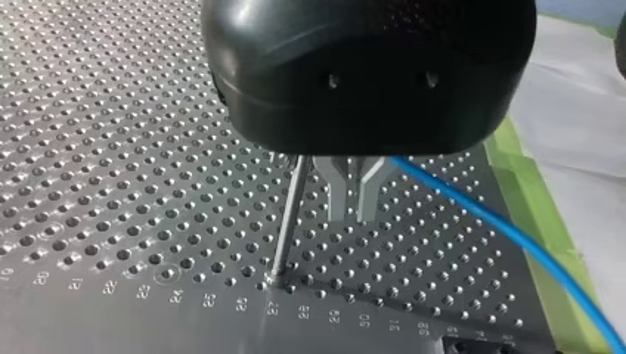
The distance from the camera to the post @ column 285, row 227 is 262 mm.
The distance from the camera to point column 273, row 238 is 325 mm.
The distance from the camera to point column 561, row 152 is 482 mm.
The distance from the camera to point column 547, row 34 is 728 mm.
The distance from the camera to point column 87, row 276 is 276 mm.
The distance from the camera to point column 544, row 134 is 502 mm.
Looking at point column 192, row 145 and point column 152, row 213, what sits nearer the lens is point column 152, row 213.
